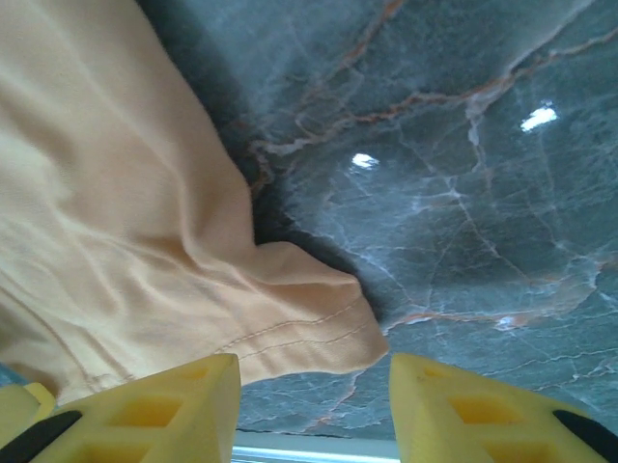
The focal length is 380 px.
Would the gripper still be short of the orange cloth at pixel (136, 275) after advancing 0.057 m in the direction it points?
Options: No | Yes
No

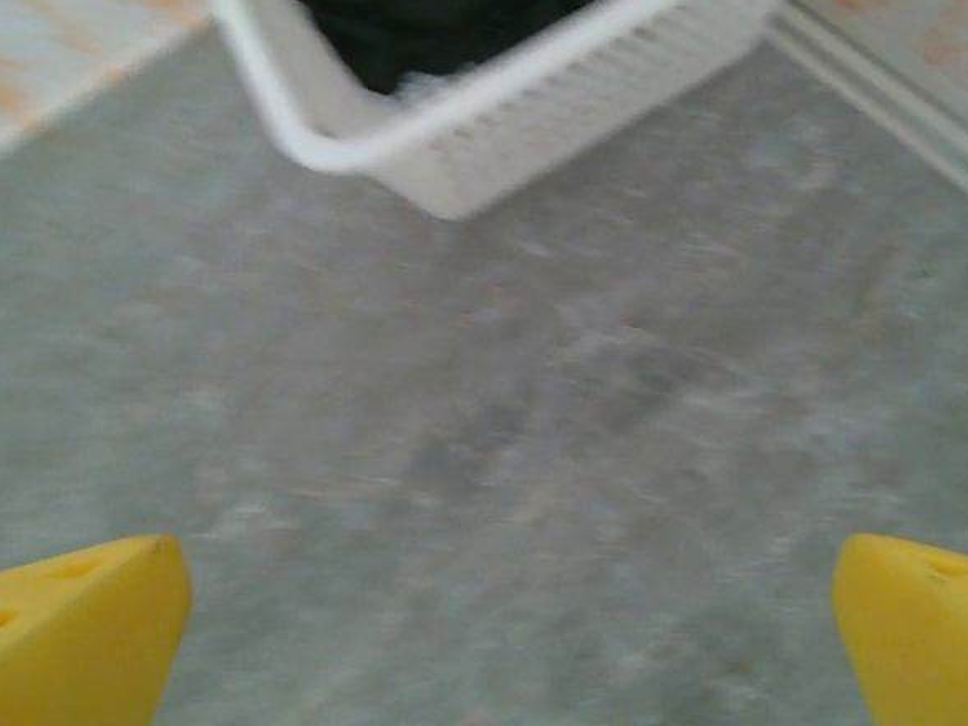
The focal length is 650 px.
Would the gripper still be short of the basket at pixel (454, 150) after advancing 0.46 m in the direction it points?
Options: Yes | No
No

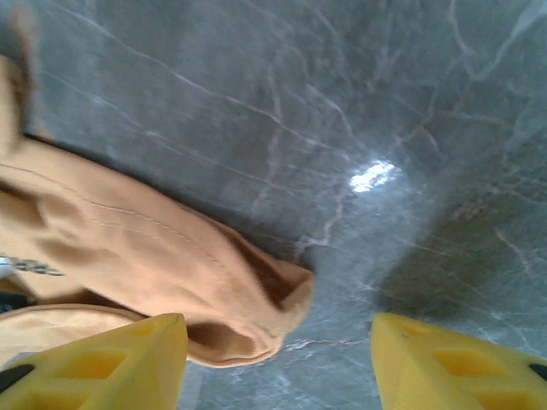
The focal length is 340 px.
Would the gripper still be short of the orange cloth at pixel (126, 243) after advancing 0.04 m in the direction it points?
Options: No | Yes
No

